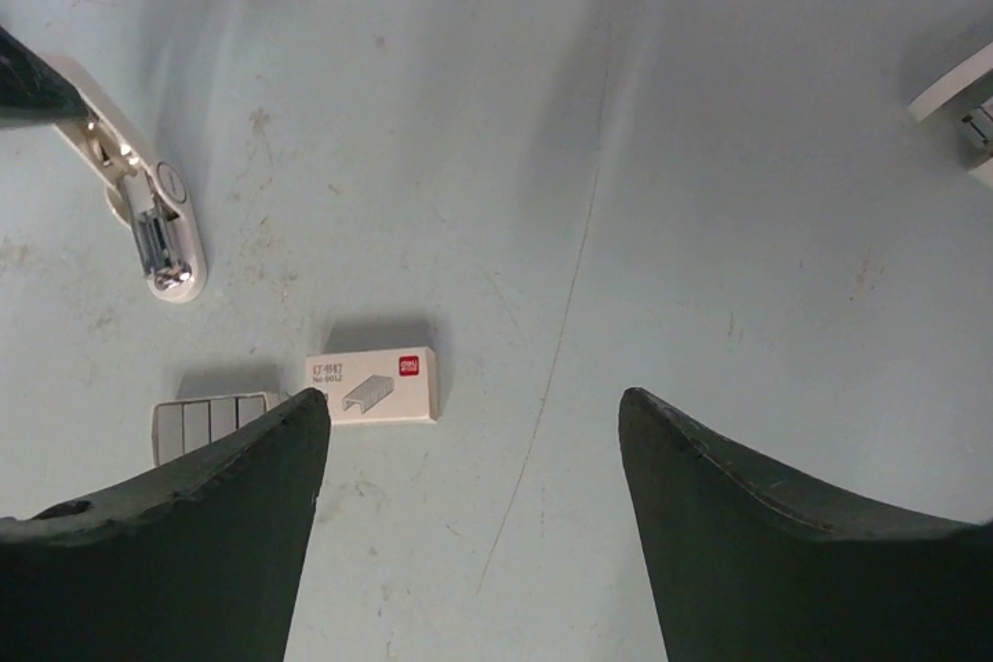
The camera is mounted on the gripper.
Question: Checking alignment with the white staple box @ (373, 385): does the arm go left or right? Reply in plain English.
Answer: The white staple box @ (373, 385) is positioned to the gripper's left.

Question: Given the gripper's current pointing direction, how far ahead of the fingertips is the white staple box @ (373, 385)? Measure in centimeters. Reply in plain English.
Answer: Looking down the gripper's axis, the fingertips are behind the white staple box @ (373, 385) by 6cm.

